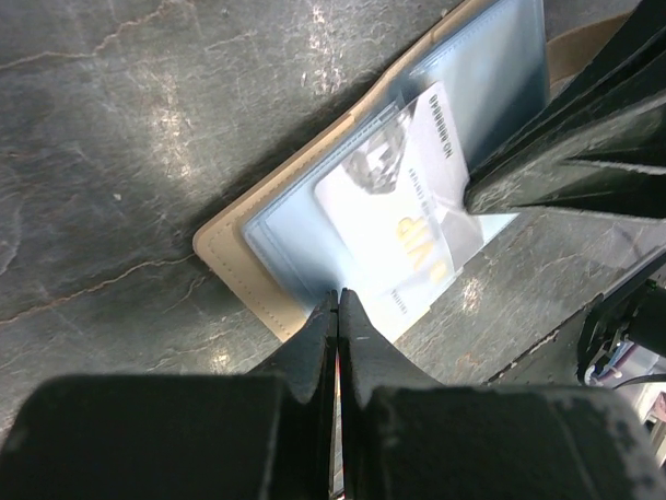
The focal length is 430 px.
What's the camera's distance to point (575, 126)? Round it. 14 cm.
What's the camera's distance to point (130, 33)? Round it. 9 cm.
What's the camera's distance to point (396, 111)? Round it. 13 cm.
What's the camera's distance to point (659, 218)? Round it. 16 cm.
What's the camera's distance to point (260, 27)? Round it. 11 cm.
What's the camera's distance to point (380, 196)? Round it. 14 cm.
